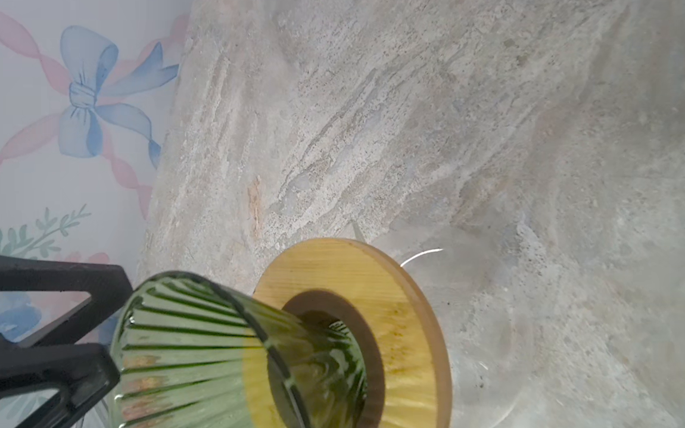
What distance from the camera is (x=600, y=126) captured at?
211 mm

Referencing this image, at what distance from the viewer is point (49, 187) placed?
0.483m

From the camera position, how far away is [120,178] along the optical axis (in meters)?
0.544

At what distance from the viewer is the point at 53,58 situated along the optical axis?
0.452 meters

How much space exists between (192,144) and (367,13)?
24.7 cm

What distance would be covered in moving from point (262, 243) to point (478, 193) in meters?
0.202

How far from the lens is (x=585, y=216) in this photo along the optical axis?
212mm

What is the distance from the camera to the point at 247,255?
38.1cm

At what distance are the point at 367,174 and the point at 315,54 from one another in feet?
0.383

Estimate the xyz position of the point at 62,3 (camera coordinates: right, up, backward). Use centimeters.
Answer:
(-31.2, 21.9, -44.5)

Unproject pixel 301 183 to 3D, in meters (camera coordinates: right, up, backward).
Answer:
(-0.037, 0.024, -0.344)

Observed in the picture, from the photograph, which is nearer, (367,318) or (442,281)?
(367,318)

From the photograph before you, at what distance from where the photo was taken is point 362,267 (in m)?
0.148

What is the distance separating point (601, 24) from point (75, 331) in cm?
28.6

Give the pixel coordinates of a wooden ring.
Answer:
(411,338)

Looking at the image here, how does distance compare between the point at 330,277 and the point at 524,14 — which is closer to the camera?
the point at 330,277

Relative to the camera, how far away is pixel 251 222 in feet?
1.252

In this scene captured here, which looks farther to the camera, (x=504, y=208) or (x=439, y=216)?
(x=439, y=216)
